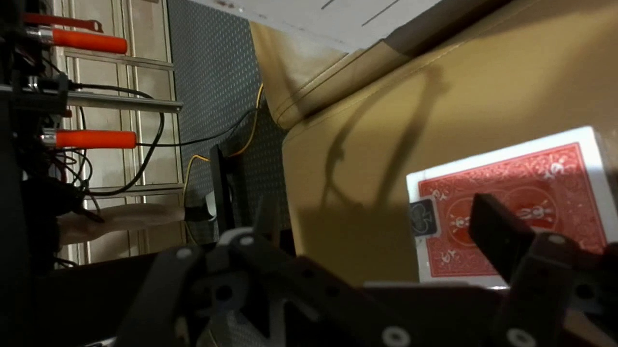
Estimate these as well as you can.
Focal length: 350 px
### Can I get the width of the dark seal? I need it in millimeters. Number only.
14

### How long is the dark seal in actual size? I need it in millimeters. Number only.
20

### Checking: how far is the sofa seat from my camera right now? I need it in millimeters. Number only.
219

